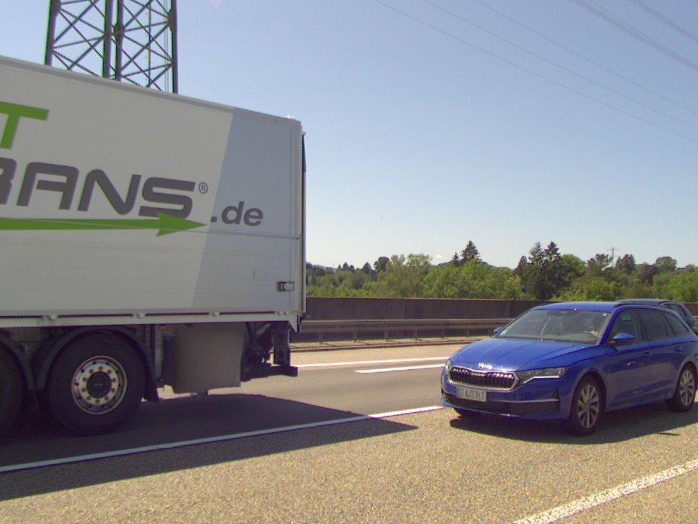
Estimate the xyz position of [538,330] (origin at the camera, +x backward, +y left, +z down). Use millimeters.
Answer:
(-8520, -2333, 814)

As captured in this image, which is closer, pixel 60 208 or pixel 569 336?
pixel 60 208

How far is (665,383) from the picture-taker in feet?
29.1

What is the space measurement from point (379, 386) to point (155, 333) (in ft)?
14.6

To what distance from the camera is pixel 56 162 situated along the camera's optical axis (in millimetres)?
6874

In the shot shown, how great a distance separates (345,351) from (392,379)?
608 cm

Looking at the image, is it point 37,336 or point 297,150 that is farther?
point 297,150

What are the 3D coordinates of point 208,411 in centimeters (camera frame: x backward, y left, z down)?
(-858, 178, 182)

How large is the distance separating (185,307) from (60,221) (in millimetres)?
1654

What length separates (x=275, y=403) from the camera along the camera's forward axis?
929 centimetres

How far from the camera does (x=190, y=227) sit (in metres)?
7.88

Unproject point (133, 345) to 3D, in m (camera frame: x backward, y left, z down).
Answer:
(-8.97, 2.84, 1.06)

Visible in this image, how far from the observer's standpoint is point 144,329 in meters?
9.30

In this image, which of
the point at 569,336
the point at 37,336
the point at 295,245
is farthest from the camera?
the point at 295,245

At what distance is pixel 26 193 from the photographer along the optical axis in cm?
666

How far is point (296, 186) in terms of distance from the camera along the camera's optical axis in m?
8.92

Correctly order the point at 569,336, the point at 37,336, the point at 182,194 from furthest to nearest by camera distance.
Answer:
1. the point at 569,336
2. the point at 182,194
3. the point at 37,336

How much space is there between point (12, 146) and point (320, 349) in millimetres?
12574

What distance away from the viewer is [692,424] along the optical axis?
8321mm

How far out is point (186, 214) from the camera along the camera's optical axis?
7.84 meters

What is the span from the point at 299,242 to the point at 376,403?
2412mm

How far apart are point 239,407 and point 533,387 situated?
380 centimetres

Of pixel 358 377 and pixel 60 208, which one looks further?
pixel 358 377
